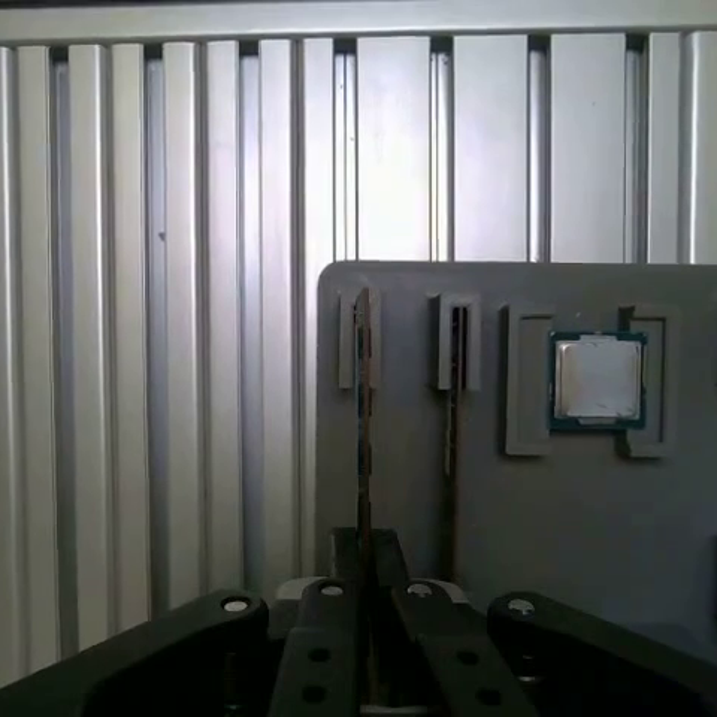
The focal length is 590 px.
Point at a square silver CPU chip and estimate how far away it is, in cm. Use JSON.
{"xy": [596, 369], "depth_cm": 22.0}
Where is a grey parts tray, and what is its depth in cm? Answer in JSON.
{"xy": [604, 522], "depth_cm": 23.3}
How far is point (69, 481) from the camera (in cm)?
24.7
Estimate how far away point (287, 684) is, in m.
0.08
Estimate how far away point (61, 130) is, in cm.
24.5
